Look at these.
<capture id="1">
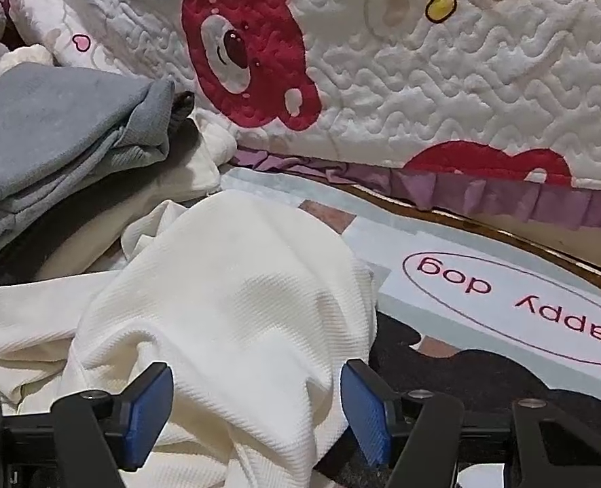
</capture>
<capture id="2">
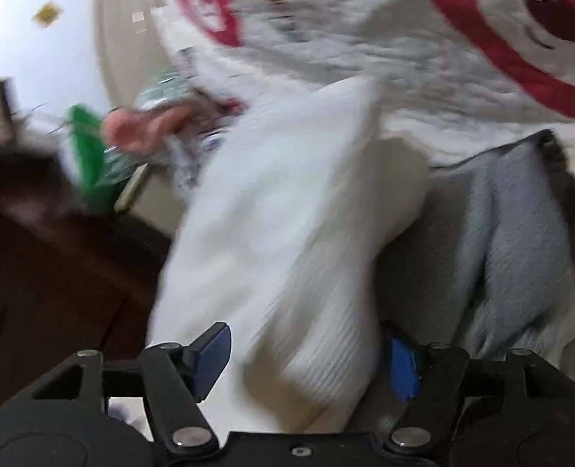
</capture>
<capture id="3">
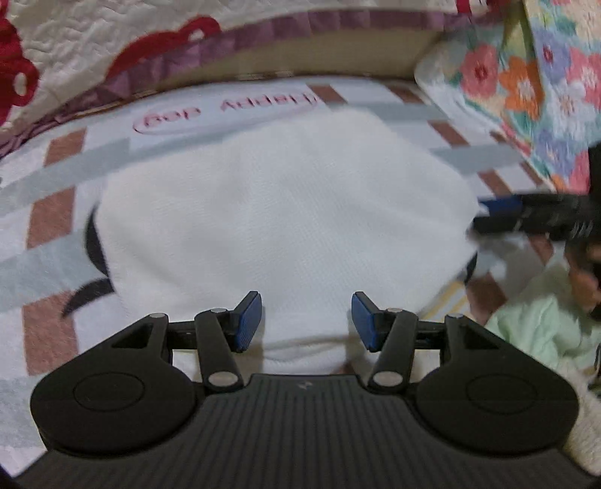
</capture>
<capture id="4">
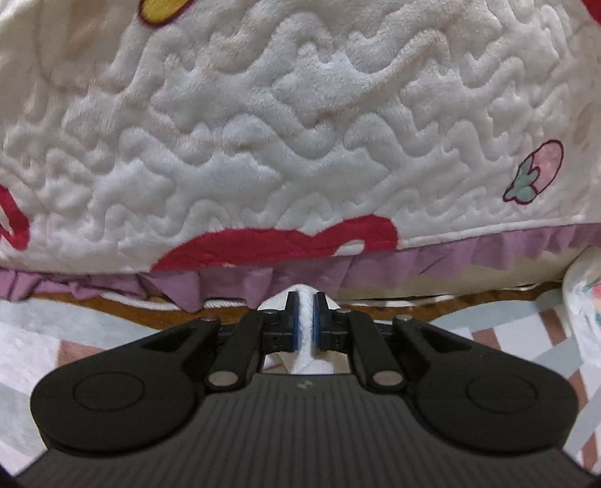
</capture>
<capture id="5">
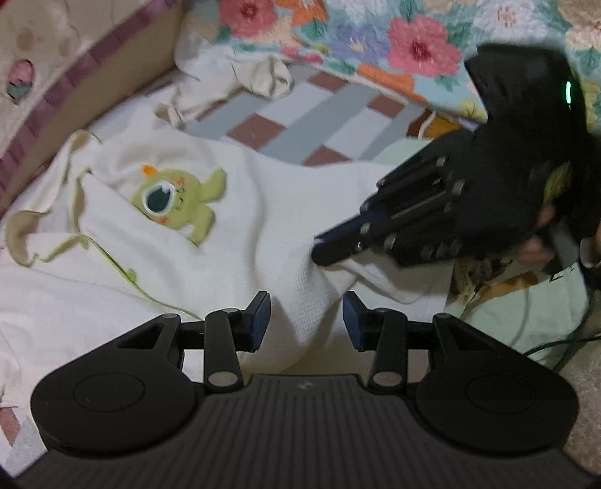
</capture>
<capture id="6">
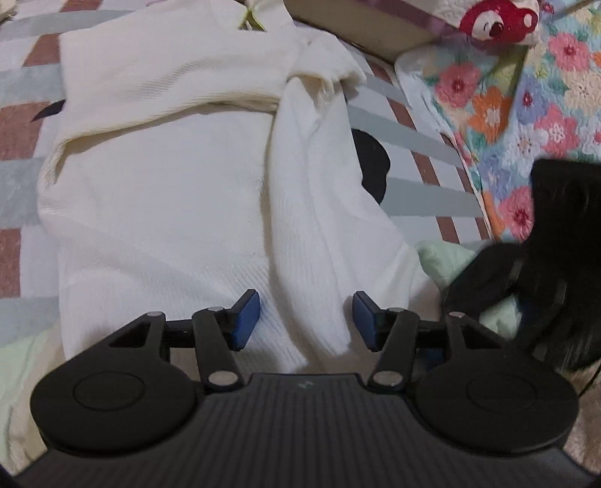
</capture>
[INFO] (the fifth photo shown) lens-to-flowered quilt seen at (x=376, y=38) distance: 47.8 cm.
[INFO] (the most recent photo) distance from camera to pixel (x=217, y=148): 24.4 cm.
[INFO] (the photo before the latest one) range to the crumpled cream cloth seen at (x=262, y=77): 44.3 cm.
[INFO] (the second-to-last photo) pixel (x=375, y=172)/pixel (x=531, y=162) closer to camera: Pixel (x=531, y=162).
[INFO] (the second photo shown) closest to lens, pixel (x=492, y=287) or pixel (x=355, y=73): Pixel (x=492, y=287).
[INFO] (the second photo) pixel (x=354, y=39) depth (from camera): 37.7 cm.
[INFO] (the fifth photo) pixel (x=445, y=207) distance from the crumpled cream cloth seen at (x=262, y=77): 42.9 cm.
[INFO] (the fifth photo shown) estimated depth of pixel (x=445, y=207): 14.0 cm.
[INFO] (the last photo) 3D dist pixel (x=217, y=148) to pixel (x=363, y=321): 20.0 cm.
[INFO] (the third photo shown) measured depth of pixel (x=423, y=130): 42.5 cm.
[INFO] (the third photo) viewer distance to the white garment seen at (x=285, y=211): 19.0 cm.
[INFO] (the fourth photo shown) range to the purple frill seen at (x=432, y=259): 22.9 cm.
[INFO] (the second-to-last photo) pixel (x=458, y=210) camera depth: 13.2 cm.
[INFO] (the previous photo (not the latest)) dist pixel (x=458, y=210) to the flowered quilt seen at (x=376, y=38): 53.6 cm.
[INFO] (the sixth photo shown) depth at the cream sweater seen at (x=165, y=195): 20.4 cm.
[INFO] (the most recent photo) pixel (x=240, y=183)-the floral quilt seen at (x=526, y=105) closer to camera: Pixel (x=240, y=183).
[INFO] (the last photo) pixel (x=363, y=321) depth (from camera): 12.8 cm.
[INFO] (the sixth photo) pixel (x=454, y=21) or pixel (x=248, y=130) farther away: Pixel (x=454, y=21).
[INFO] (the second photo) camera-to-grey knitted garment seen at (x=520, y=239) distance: 14.4 cm.
